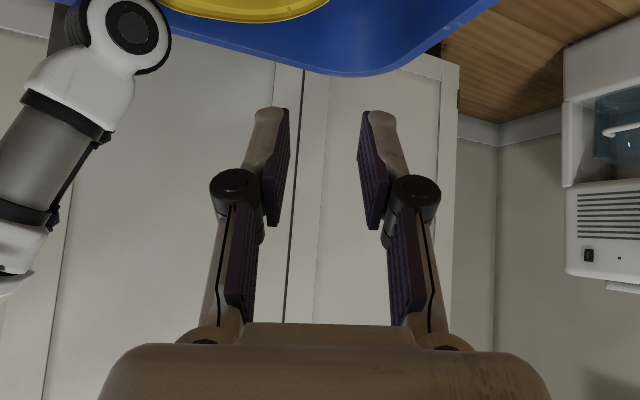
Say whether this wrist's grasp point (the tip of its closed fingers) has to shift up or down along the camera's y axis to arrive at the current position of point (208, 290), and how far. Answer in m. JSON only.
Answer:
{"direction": "down", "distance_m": 0.041}

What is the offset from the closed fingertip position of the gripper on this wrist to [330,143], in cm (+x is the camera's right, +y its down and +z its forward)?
(1.9, -9.5, 54.5)

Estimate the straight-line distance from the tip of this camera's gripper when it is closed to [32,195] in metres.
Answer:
0.253

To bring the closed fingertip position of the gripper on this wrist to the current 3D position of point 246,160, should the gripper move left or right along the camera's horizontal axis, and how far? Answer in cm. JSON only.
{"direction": "left", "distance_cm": 2.6}

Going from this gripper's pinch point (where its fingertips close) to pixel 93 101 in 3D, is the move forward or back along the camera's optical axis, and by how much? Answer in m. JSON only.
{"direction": "forward", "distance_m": 0.133}

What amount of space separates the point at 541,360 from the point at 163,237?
4.371 feet

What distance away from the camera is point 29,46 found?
0.828 metres

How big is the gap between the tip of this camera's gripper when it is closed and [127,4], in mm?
243

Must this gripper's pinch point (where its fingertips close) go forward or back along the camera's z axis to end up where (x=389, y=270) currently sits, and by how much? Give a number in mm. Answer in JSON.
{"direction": "back", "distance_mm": 30}

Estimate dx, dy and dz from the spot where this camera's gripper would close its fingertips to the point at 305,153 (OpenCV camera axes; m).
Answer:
(-0.030, -0.071, 0.515)

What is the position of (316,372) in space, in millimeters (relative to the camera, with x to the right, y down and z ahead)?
(-1, 27, 52)

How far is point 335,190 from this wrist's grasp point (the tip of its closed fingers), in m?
0.544

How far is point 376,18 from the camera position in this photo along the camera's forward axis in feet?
1.684

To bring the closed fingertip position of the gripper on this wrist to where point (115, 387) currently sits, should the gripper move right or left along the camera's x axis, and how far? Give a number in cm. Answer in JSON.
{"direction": "left", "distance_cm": 3.2}

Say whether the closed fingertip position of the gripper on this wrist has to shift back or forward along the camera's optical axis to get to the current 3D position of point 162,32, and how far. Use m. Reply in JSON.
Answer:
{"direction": "forward", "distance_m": 0.156}

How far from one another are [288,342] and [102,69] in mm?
296

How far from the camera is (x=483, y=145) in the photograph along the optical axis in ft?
4.700

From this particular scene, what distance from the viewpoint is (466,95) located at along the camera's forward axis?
1.206m

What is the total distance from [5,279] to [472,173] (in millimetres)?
1445

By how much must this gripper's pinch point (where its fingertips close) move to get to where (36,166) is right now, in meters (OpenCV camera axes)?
(-0.216, -0.007, 0.121)
